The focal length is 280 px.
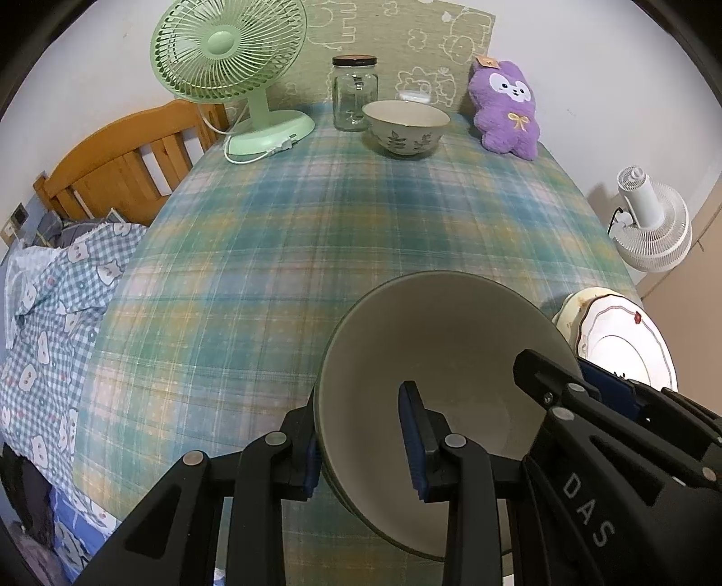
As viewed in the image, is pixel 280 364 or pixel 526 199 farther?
pixel 526 199

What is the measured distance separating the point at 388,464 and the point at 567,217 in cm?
41.8

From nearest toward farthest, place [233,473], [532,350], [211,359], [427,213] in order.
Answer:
1. [233,473]
2. [532,350]
3. [211,359]
4. [427,213]

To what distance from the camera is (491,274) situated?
0.255m

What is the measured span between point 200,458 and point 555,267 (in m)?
0.350

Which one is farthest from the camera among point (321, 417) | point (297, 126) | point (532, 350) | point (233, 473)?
point (297, 126)

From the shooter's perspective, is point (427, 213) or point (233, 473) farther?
point (427, 213)

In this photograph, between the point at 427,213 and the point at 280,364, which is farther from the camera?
the point at 427,213

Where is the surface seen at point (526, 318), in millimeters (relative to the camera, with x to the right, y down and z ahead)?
(82, 2, 124)

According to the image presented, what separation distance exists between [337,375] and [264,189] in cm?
30.8

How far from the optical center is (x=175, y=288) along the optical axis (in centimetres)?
24.2

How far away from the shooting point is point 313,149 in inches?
14.63

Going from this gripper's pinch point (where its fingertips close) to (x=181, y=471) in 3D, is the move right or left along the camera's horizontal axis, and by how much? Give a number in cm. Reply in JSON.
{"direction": "left", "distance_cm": 5.0}

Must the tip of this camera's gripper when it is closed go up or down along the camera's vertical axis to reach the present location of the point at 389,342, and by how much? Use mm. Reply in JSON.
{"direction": "up", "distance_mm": 22}

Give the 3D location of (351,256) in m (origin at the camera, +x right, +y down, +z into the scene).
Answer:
(-0.012, -0.055, 0.261)

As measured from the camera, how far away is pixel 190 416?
18.2 centimetres

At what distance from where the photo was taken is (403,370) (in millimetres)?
134

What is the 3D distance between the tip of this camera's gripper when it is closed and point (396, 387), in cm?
1.7

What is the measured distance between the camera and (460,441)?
0.072m

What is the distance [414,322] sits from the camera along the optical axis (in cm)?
13.1

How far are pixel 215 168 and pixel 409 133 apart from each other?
0.305m

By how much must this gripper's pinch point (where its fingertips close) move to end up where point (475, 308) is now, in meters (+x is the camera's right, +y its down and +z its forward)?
(0.057, -0.038, 0.002)

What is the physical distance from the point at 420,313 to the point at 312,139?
409 mm

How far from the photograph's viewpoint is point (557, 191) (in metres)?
0.351

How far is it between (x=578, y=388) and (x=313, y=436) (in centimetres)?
9.1

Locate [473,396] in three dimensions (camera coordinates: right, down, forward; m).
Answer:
(0.060, 0.045, 0.139)

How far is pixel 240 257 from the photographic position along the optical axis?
26.1cm
